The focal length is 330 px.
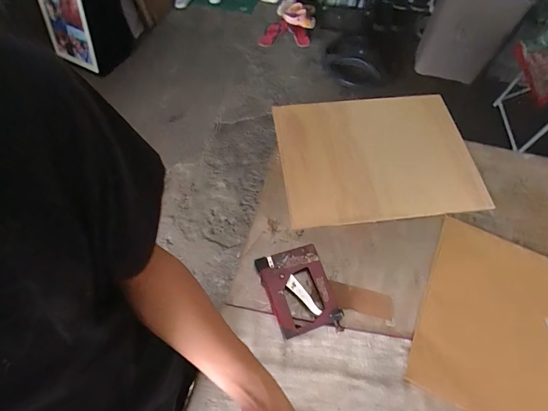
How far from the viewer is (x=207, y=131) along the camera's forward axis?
183.5cm

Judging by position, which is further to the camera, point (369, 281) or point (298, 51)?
point (298, 51)

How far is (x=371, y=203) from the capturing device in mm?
832

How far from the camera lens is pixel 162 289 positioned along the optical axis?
1.341 ft

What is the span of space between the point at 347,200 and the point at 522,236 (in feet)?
1.279

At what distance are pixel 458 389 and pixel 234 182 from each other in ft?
4.051

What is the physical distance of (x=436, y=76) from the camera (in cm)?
197.6

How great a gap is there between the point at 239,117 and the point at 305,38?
2.836 feet

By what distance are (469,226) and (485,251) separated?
0.213ft

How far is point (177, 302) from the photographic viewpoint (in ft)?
1.360

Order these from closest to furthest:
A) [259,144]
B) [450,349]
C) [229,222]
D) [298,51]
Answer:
[450,349]
[229,222]
[259,144]
[298,51]

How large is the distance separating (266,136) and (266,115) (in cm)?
15.8

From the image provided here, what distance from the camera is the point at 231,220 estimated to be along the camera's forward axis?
1.512 m

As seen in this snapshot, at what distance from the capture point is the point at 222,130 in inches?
71.98

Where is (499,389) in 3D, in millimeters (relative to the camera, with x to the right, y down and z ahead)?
(396, 323, 580)

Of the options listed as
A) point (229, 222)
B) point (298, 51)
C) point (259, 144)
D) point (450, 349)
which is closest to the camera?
point (450, 349)

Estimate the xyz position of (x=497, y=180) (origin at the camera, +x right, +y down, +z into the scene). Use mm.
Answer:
(535, -60, 790)

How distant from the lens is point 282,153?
885 millimetres

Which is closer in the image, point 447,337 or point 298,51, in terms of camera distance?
point 447,337

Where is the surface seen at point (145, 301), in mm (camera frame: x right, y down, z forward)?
(-159, 118, 408)

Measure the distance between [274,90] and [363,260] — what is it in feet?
5.118

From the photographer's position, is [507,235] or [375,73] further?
[375,73]

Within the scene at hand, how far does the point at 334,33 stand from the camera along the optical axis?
2.109 m
